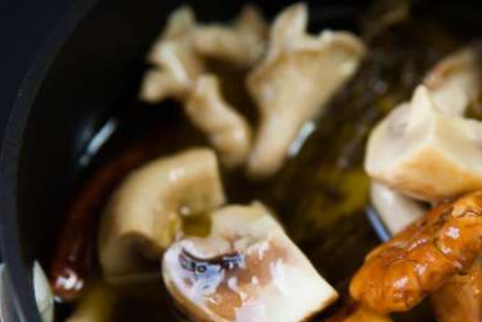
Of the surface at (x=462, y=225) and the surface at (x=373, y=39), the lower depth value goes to the surface at (x=462, y=225).
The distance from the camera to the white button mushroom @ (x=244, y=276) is 31.4 centimeters.
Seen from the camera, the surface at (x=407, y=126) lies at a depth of 32.8 centimeters.
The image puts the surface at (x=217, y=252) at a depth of 31.6 centimeters.
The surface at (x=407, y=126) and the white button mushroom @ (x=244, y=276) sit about 4.1 centimeters from each other.
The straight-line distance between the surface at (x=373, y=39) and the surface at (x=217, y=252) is 8.2 centimeters.
